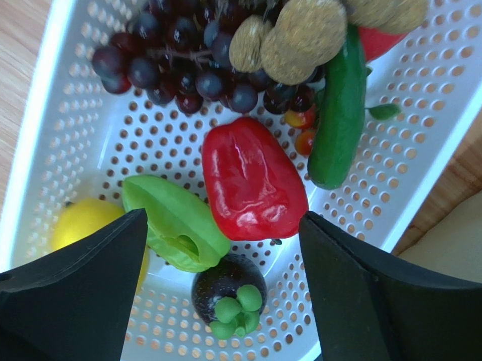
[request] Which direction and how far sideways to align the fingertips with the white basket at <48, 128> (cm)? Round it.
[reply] Looks like 10 cm to the left.
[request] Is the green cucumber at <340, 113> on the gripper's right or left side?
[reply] Hmm, right.
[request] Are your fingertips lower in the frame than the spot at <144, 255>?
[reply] No.
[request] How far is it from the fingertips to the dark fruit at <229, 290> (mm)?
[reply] roughly 124 mm
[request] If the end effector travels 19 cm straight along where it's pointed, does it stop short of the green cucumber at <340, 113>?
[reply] No.
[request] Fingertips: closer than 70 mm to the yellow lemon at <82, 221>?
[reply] No.
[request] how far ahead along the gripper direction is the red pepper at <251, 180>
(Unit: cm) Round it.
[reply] Something like 5 cm.
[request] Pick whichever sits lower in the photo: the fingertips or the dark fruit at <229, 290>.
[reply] The dark fruit at <229, 290> is lower in the photo.
